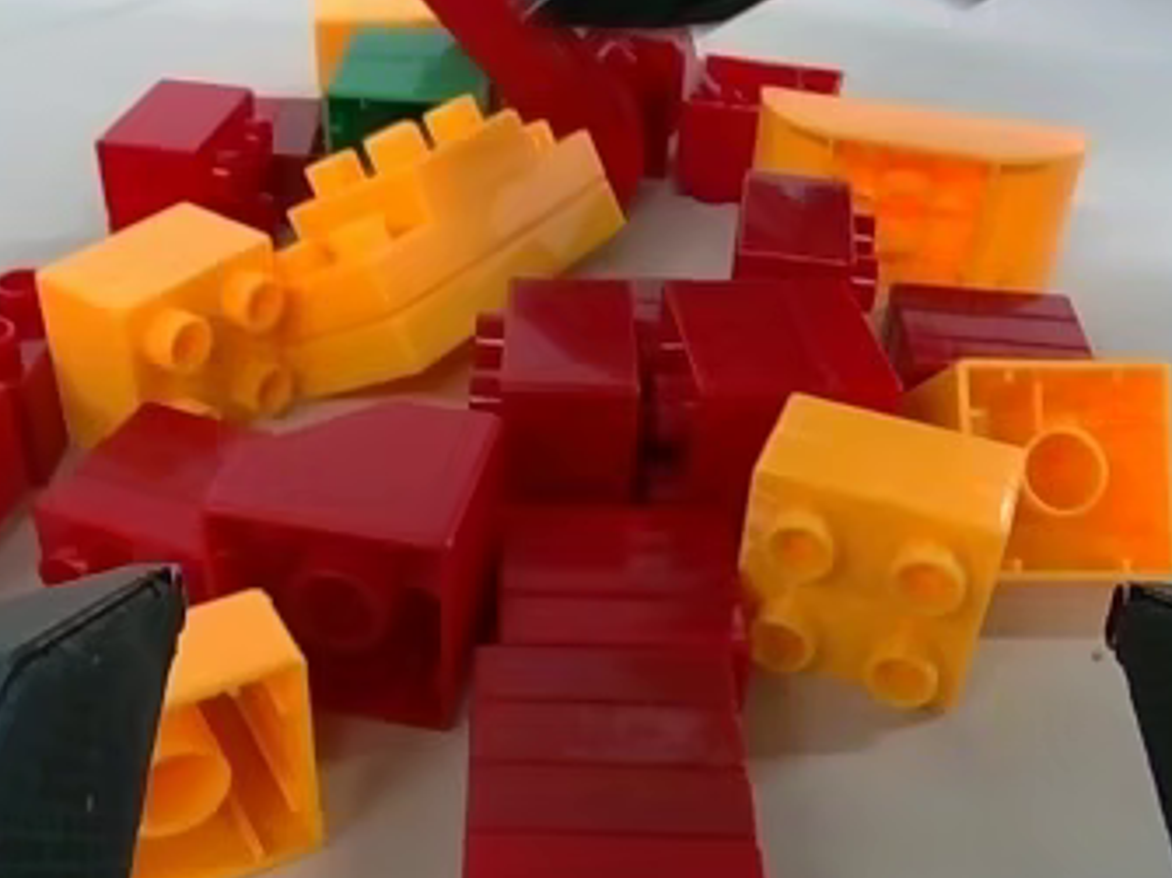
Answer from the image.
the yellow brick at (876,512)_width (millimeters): 30
